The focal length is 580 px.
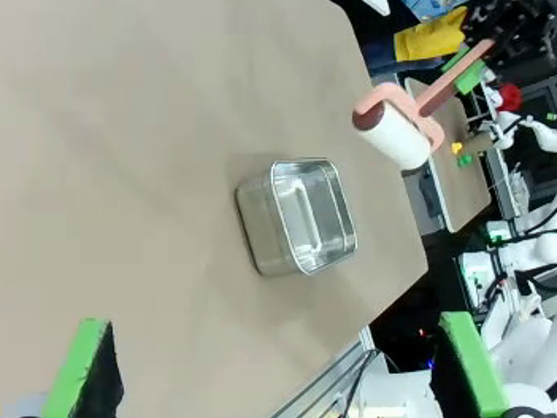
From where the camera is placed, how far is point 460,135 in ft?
8.605

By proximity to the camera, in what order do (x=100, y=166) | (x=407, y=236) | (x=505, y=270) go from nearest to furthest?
(x=100, y=166) → (x=407, y=236) → (x=505, y=270)

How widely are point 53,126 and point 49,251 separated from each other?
10.0 centimetres

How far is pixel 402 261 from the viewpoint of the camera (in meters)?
1.058

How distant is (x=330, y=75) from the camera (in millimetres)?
1000

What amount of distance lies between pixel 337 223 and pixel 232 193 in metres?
0.182

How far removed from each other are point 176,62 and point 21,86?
0.728 ft

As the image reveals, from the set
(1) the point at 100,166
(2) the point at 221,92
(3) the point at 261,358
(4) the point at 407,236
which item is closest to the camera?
(1) the point at 100,166

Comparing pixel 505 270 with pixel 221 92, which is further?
pixel 505 270

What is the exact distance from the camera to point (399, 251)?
1050mm

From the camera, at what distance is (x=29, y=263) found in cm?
37.3

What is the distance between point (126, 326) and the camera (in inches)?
17.24

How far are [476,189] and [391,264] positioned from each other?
176.8 centimetres

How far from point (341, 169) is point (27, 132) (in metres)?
0.596

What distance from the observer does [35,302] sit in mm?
369

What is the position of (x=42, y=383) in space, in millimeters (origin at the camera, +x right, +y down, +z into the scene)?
(-157, 119, 354)

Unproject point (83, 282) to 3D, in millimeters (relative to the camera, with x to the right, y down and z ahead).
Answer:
(-146, 56, 414)

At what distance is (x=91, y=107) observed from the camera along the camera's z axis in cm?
46.7

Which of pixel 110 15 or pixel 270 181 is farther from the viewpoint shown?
pixel 270 181

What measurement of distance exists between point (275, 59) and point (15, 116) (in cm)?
48.5

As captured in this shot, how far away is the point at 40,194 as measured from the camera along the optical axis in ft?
1.306

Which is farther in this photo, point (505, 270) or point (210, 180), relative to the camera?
point (505, 270)

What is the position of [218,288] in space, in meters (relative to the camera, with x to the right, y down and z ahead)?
(-0.058, 0.078, 0.556)
